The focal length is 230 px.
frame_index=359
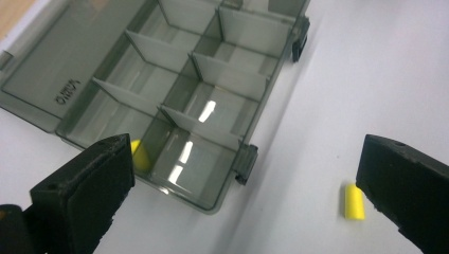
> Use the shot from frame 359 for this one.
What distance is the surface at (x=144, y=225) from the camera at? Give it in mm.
180
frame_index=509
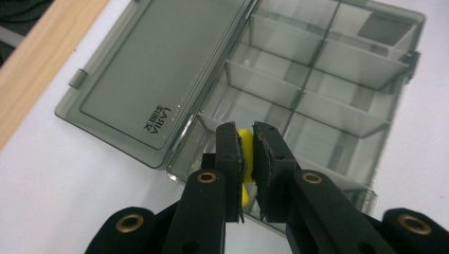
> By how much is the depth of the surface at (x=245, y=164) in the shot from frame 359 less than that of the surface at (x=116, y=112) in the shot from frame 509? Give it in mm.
66
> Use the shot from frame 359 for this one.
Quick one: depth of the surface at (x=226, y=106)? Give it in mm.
203
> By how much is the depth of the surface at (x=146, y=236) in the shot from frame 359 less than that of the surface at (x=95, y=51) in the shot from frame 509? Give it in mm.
64
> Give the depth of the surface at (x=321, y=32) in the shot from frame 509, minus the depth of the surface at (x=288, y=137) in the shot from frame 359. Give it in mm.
39
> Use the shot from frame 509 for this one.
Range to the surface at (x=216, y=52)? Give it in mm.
229
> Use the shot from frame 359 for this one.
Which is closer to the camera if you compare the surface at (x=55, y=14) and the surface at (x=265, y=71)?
surface at (x=265, y=71)
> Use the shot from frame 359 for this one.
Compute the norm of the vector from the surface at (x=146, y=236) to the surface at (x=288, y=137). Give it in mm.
137
